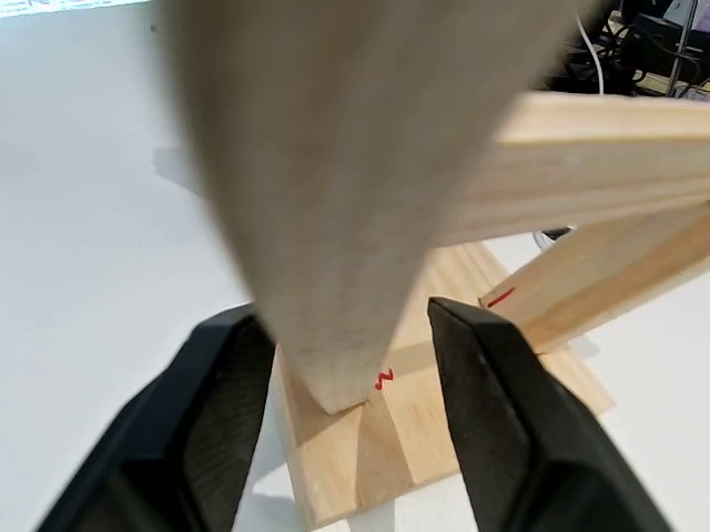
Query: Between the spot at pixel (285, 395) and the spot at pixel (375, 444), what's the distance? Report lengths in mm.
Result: 41
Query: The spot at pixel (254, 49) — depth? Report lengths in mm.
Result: 34
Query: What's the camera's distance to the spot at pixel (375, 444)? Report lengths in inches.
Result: 4.9
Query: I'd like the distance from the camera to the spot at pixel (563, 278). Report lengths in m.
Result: 0.148
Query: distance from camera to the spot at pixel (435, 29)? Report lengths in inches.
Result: 1.3
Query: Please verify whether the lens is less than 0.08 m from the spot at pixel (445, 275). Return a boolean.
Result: False
